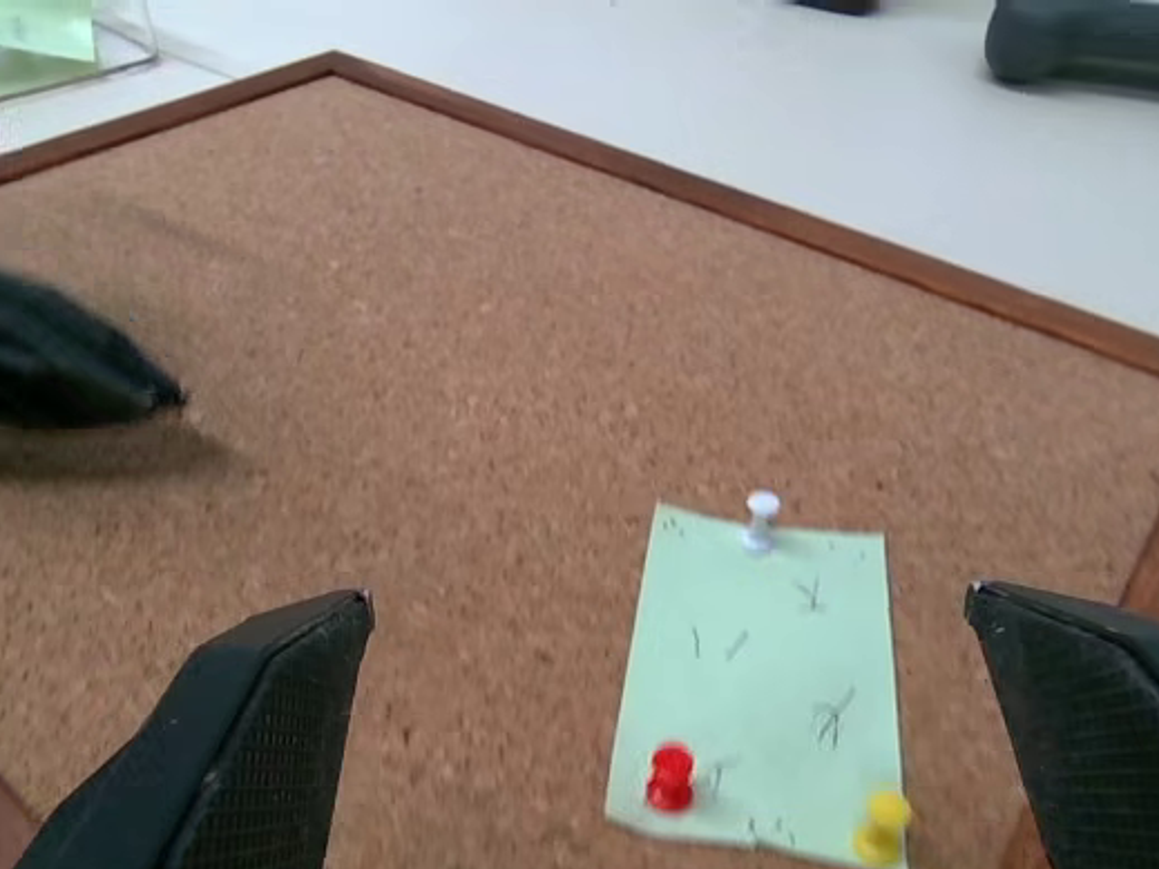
The green note has a width of 51 millimeters.
